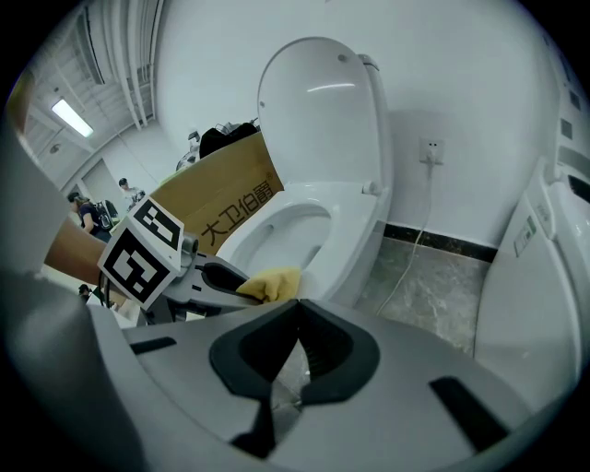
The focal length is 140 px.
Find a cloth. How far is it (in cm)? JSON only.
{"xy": [269, 283], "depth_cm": 16.8}
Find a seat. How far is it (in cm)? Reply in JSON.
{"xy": [346, 207], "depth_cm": 29.8}
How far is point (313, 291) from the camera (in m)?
0.192
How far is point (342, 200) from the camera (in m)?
0.316
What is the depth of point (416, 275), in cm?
46.9
